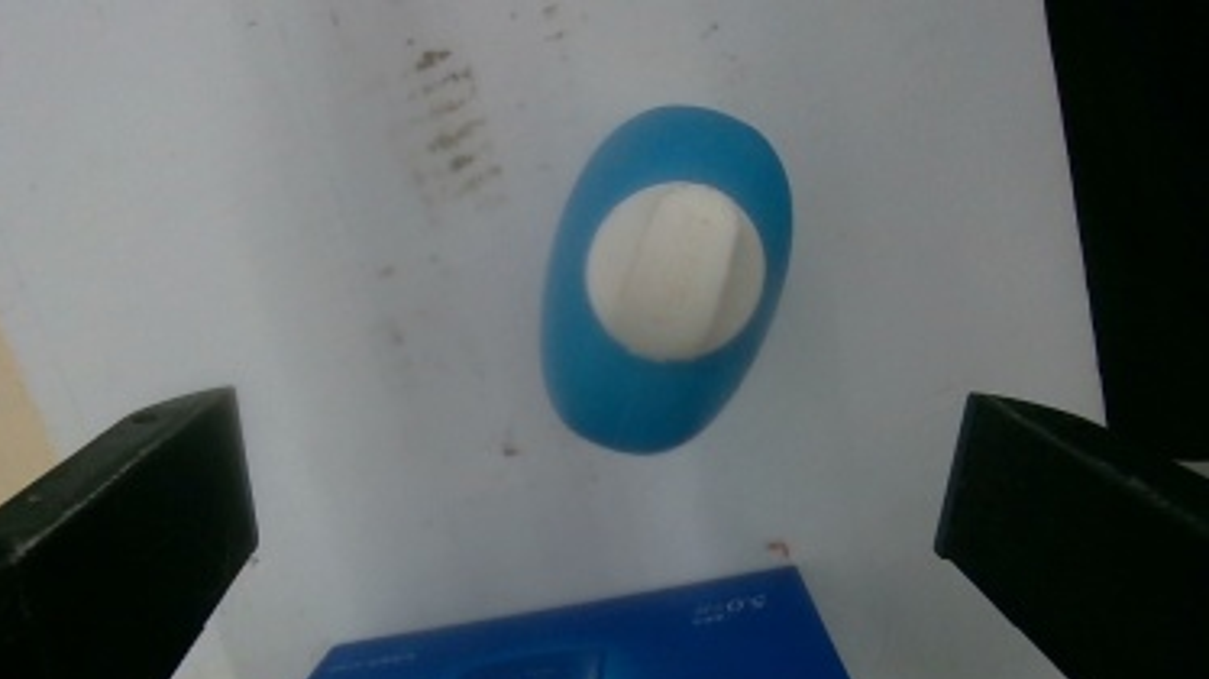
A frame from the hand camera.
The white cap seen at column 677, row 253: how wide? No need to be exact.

About 3 cm

